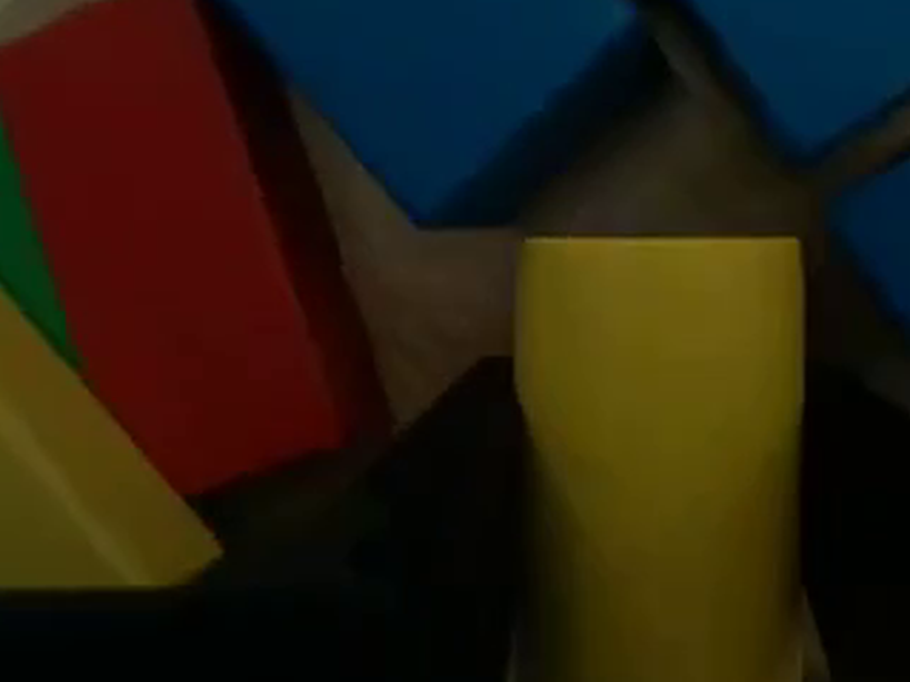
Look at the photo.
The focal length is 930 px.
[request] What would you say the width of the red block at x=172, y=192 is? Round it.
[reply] 0.03 m
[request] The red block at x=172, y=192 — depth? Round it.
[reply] 0.10 m
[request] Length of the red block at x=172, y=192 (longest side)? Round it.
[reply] 0.05 m
